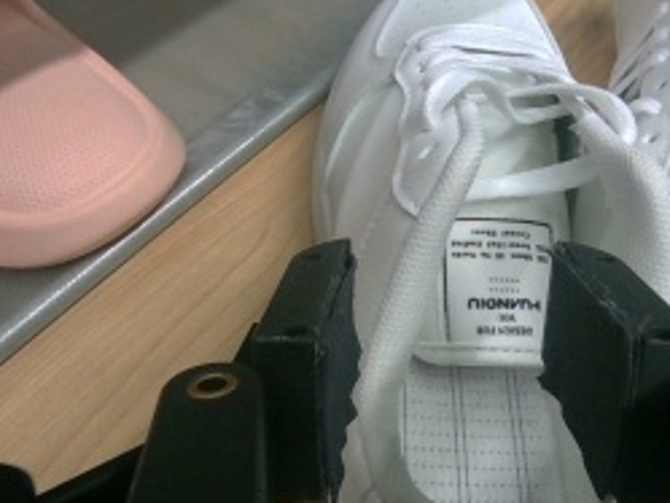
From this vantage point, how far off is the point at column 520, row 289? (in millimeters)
Its depth is about 168 millimeters.

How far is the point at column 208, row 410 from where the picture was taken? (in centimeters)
It's about 7.0 centimeters away.

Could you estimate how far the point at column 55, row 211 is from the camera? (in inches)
Maybe 8.1 inches.

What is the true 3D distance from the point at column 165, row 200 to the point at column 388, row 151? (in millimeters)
Roughly 97 millimeters in a straight line.

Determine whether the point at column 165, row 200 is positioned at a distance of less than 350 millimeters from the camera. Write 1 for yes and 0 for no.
1

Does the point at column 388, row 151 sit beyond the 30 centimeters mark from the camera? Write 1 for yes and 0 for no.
0

